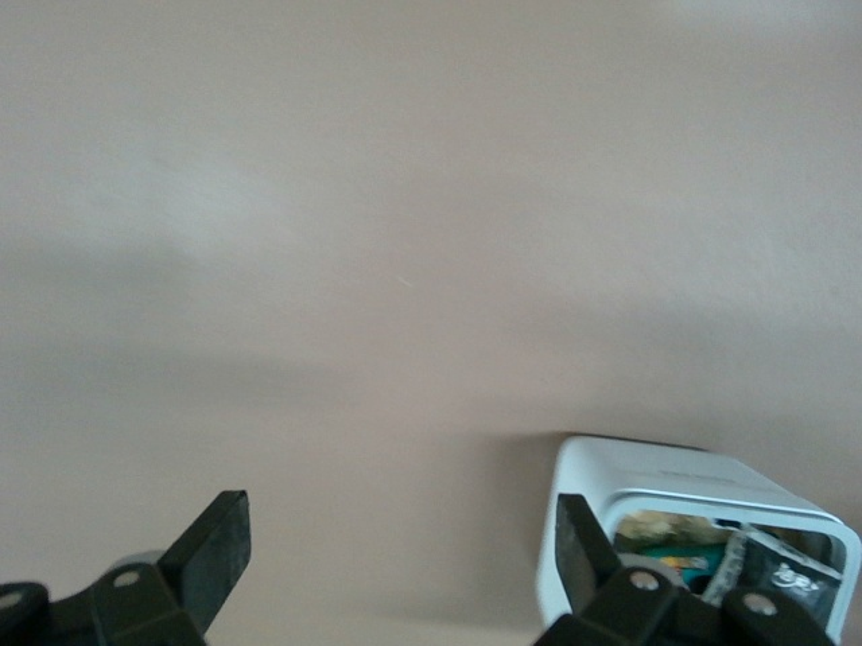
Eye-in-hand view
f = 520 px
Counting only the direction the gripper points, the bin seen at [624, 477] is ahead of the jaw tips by 5.5 inches.
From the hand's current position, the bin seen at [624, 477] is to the right.
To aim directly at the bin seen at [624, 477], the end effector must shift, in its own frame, down.
